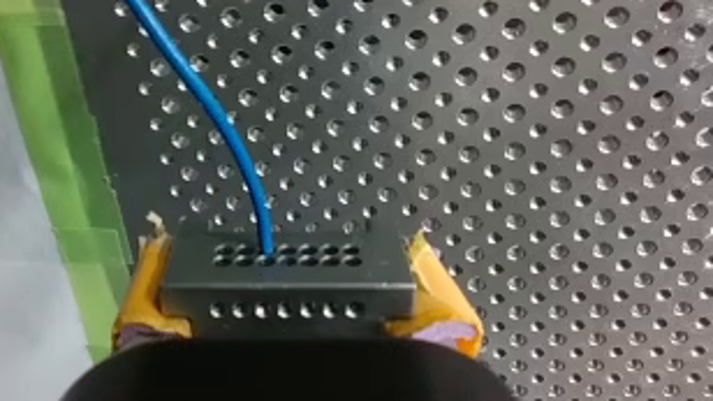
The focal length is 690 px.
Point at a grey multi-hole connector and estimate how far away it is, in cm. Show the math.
Location: (325, 290)
Opposite edges: (166, 279), (413, 291)
Span in pixels = sqrt((413 - 166)^2 + (291 - 279)^2) = 247 px
Physical span ≈ 4.0 cm
Distance = focal length * physical span / span in pixels = 690 * 4.0 / 247 = 11.2 cm
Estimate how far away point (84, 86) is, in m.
0.345
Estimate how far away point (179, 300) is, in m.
0.114
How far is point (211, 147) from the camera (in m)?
0.351
